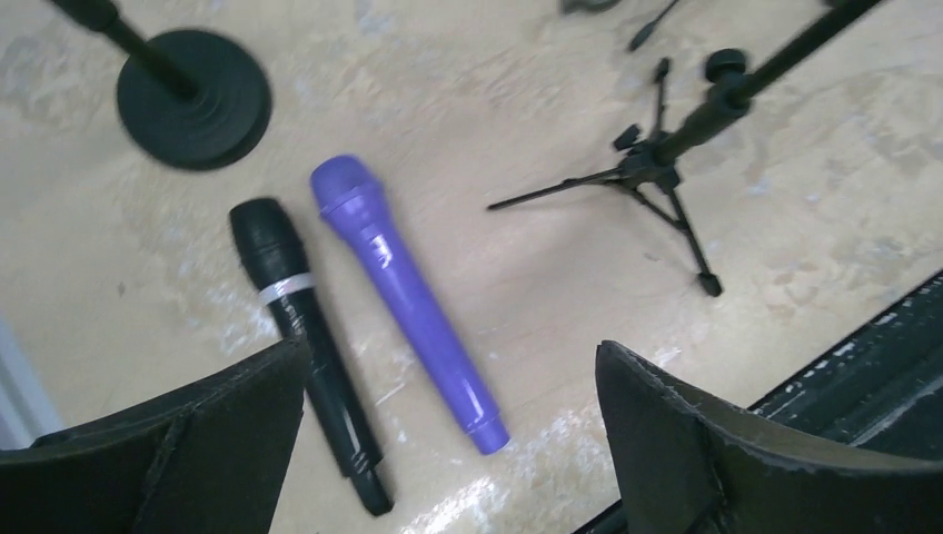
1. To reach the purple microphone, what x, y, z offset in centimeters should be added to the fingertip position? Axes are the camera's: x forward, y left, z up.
17.4, 8.2, 8.3
